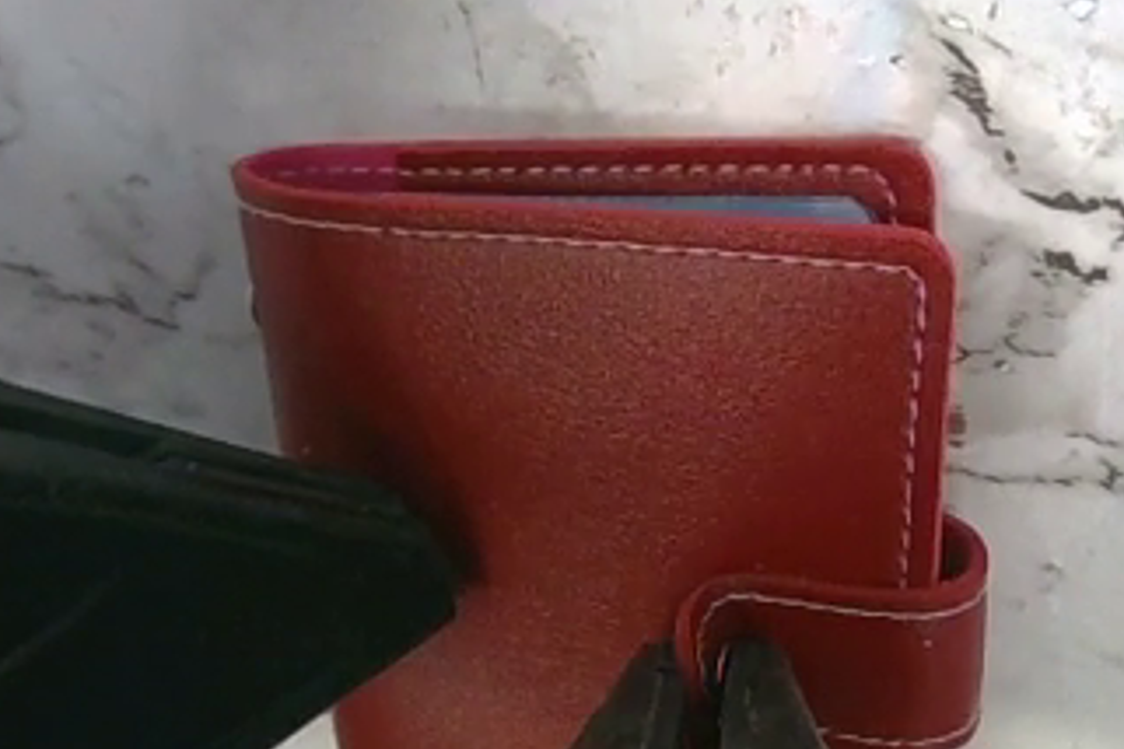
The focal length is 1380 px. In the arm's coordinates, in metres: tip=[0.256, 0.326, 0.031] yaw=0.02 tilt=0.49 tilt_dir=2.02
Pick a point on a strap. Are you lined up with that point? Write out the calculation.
Strap: at (849, 649)
Going straight down, the gripper lands at: (759, 593)
Error right in the image ≈ 0.014 m
Error up in the image ≈ 0.006 m (as if seen from straight overhead; perspective puts the point's pixel below the landing spot)
Image right, in the arm's axes = (cos(yaw), sin(yaw)) = (cos(0.02), sin(0.02)) = (1.000, 0.020)
Image up, in the arm's axes = (-sin(yaw), cos(yaw)) = (-0.020, 1.000)
Move = error right * image right + error up * image up = 0.014 * (1.000, 0.020) + 0.006 * (-0.020, 1.000) = (0.014, 0.006) m
Target = tip + move = (0.256, 0.326) + (0.014, 0.006) = (0.270, 0.332) m
Length of the move = sqrt(0.014^2 + 0.006^2) = 0.015 m
Lined up (within 0.02 m)? 0.015 < 0.02, so yes
